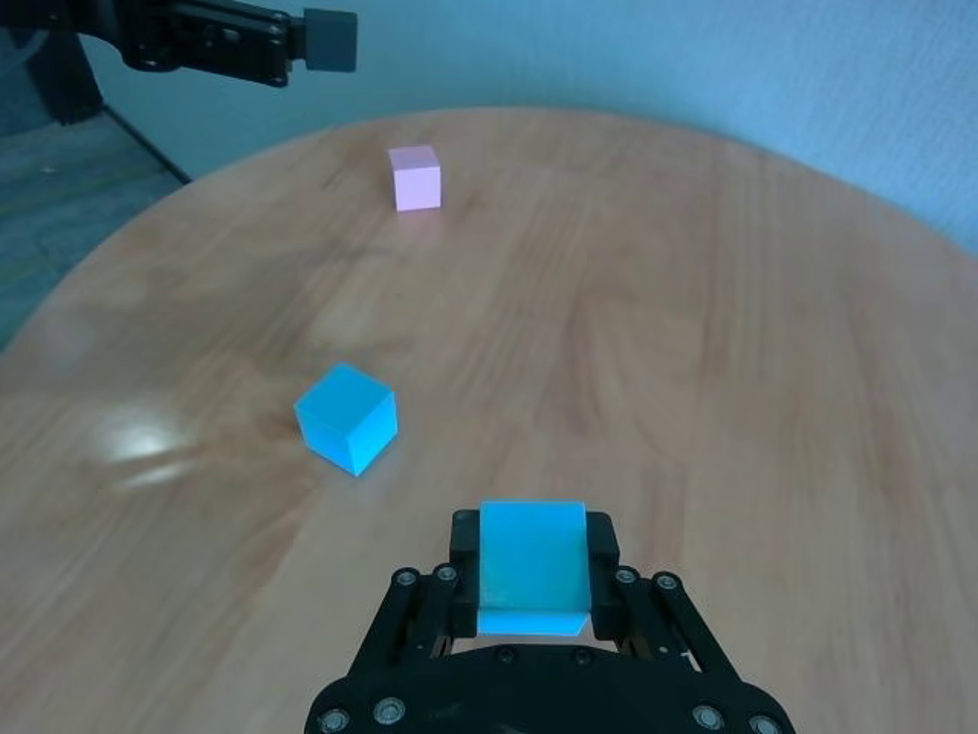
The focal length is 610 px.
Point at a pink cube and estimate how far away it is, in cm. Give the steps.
Position in the image: (416, 167)
Opposite edges: (412, 147), (420, 208)
Apparent size = sqrt((420 - 412)^2 + (208 - 147)^2) = 62 px
True size: about 4.0 cm
Distance from the camera = focal length * true size / apparent size = 610 * 4.0 / 62 = 39.4 cm
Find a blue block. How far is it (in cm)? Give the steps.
Position in the image: (347, 413)
Opposite edges: (316, 452), (379, 383)
Apparent size = sqrt((379 - 316)^2 + (452 - 383)^2) = 93 px
True size: about 4.2 cm
Distance from the camera = focal length * true size / apparent size = 610 * 4.2 / 93 = 27.5 cm
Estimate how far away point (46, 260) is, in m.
1.48
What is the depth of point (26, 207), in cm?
162.7
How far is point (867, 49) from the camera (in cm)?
41.4
